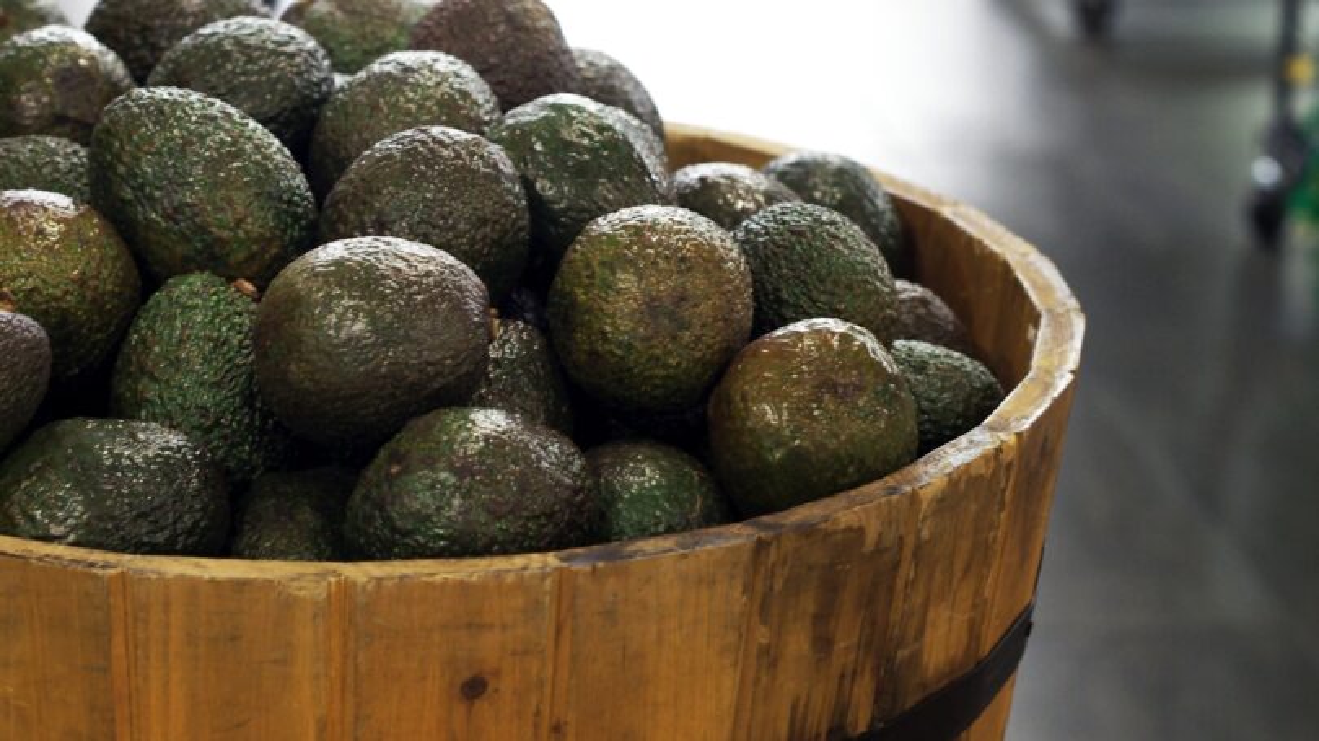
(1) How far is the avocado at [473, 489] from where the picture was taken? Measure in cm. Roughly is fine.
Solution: ~86 cm
